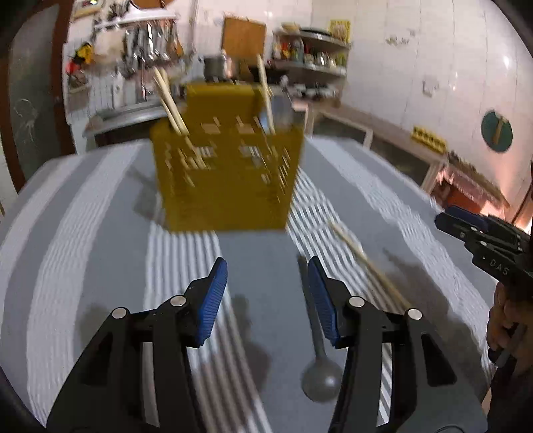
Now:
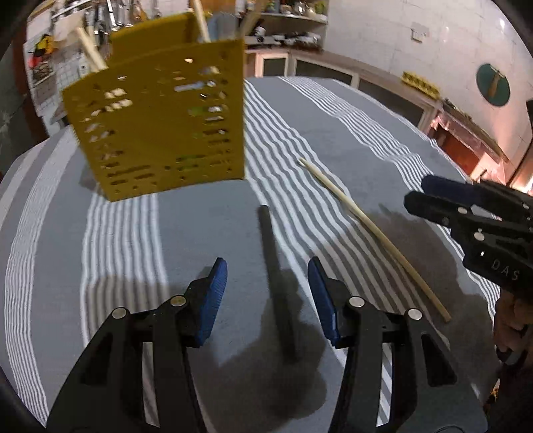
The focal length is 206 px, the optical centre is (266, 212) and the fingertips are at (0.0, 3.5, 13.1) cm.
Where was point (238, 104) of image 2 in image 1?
[292, 178]
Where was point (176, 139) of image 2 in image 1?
[241, 195]
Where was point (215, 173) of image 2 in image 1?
[264, 224]
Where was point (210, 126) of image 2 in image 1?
[269, 190]
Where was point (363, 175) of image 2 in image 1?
[372, 233]
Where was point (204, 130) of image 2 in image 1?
[264, 192]
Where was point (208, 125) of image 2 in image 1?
[267, 188]
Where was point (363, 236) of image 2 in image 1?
[371, 280]
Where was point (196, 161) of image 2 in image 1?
[251, 213]
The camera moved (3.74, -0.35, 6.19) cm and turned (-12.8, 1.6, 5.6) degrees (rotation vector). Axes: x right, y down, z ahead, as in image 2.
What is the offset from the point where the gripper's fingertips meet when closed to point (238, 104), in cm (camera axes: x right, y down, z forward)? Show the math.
Same point in image 1: (292, 178)
Lens distortion: large, but it has little effect on this depth
With the camera's turn undone = (292, 178) rotated by (12.8, -1.6, -5.6) degrees = (282, 126)
Disparity in x = 282 - 238 = 44 px
Pixels from centre = 282 - 266 = 16 px
Depth = (focal length * move right - pixels from centre * move ahead) / disparity = (206 * 3.74 - 16 * 6.19) / 44 = (770.44 - 99.04) / 44 = 671.4 / 44 = 15.3 cm
Right of the camera ~ -2.3 cm
Down from the camera ~ -9.0 cm
From the fingertips = (right, down, depth) - fingertips = (-2.3, -9.0, 15.3) - (0.0, 3.5, 13.1) = (-2.3, -12.5, 2.2) cm
If I closed now, would that point be between the fingertips? no
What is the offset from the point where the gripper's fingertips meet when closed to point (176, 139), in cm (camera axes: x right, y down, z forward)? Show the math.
Same point in image 1: (241, 195)
Lens distortion: too large to triangulate
Estimated depth ~ 14.9 cm
Right of the camera ~ -7.3 cm
Down from the camera ~ -5.9 cm
From the fingertips = (right, down, depth) - fingertips = (-7.3, -5.9, 14.9) - (0.0, 3.5, 13.1) = (-7.3, -9.4, 1.8) cm
If I closed now, would that point be between the fingertips? no
